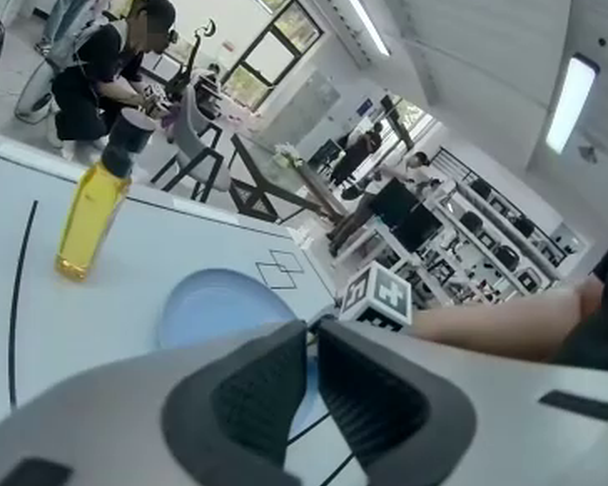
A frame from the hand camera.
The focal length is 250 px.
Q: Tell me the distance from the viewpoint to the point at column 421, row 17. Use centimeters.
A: Roughly 203.7 cm from the viewpoint.
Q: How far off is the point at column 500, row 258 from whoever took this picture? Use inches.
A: I'd estimate 109.5 in.
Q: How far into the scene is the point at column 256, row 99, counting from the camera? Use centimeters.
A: Estimated at 429.9 cm.
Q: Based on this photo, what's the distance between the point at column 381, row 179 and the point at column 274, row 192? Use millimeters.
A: Straight line: 1653 mm.
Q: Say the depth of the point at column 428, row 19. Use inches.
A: 78.2 in from the camera.
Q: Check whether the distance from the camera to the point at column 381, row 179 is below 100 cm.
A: nope
